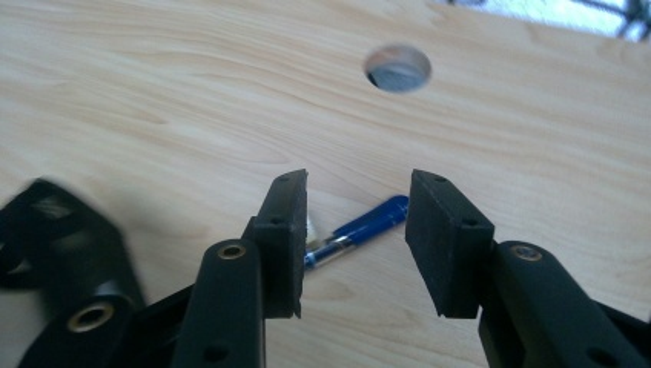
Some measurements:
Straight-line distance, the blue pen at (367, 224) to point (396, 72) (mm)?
124 millimeters

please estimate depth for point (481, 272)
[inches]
3.0 inches

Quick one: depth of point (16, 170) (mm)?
228 millimeters

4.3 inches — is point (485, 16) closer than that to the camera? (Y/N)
N

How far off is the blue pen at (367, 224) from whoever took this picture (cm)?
19.0 centimeters

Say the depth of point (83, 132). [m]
0.241 meters

